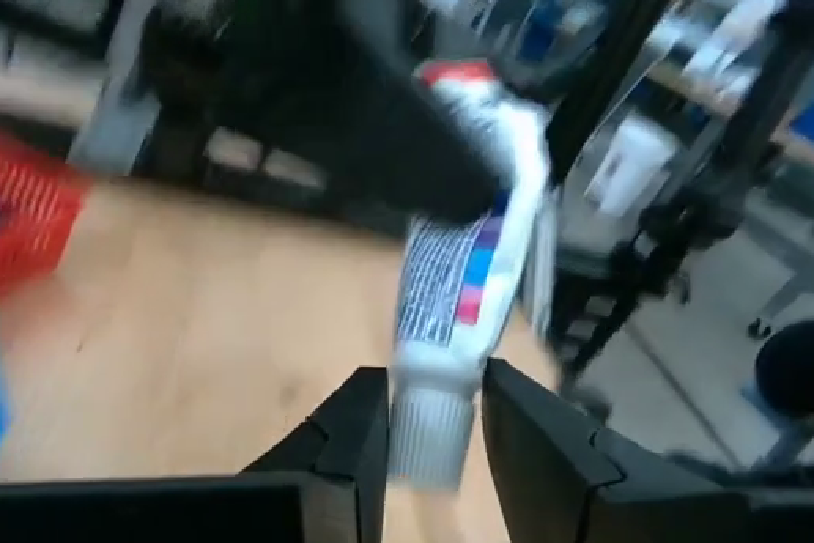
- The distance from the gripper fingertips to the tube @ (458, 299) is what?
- 0.7 in.
